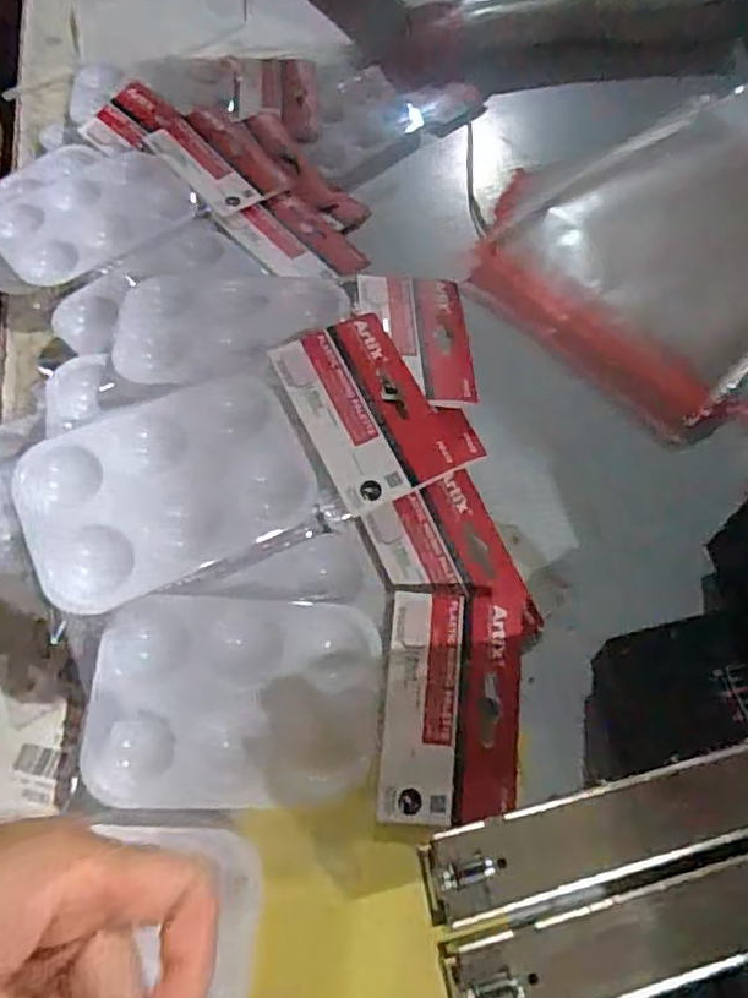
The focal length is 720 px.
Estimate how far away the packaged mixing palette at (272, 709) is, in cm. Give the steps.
Endpoints: (83, 721), (517, 733)
Physical size ≈ 19.8 cm
Size in pixels = √((517 - 83)² + (733 - 721)²) = 434 px
Depth = focal length · physical size / size in pixels = 720 · 19.8 / 434 = 32.8 cm
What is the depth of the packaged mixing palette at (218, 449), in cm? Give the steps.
Endpoints: (38, 583), (462, 412)
Physical size ≈ 22.5 cm
Size in pixels = √((462 - 38)² + (583 - 412)²) = 457 px
Depth = focal length · physical size / size in pixels = 720 · 22.5 / 457 = 35.4 cm
